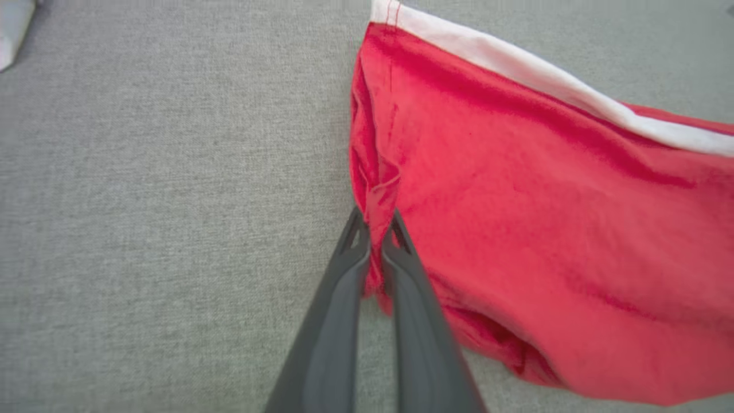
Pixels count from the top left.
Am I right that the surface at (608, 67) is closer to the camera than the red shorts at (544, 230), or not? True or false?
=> false
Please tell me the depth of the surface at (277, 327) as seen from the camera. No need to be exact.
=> 11 cm
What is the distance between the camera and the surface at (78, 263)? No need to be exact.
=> 11 cm
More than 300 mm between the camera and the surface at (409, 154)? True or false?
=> false
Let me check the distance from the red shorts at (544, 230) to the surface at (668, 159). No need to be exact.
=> 10 cm
